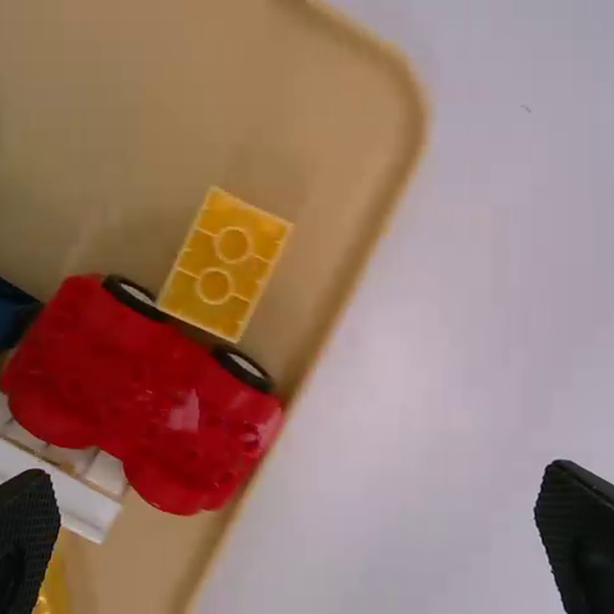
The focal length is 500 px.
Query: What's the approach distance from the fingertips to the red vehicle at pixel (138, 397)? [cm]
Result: 7.7 cm
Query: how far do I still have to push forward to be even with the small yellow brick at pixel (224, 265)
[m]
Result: 0.100 m
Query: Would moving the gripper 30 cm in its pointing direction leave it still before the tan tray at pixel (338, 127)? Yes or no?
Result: no
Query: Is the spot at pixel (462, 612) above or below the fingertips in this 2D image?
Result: below
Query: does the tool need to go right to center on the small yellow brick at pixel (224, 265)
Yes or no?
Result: no
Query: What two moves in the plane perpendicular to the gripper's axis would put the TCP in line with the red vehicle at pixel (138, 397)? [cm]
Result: 5.7 cm left and 3.3 cm down
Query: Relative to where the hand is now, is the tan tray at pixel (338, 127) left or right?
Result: right
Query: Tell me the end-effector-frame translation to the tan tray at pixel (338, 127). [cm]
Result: 1.6 cm right, 5.1 cm up and 14.1 cm forward
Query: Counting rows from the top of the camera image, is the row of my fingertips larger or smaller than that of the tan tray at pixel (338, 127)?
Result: larger
